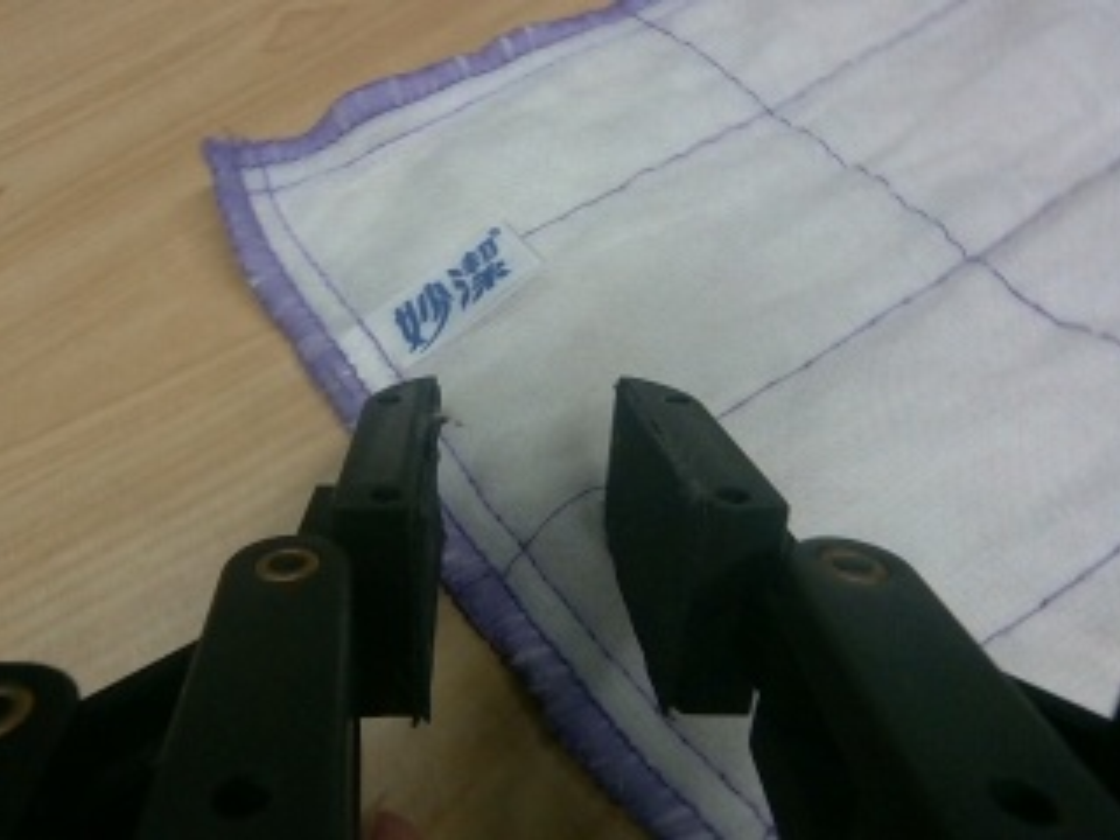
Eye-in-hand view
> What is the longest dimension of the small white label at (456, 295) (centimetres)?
I'd say 3.1 centimetres.
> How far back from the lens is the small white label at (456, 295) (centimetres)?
The camera is 13.1 centimetres from the small white label at (456, 295).
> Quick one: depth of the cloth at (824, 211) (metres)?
Depth: 0.131 metres.
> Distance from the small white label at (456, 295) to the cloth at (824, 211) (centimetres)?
I'd say 6.5 centimetres.
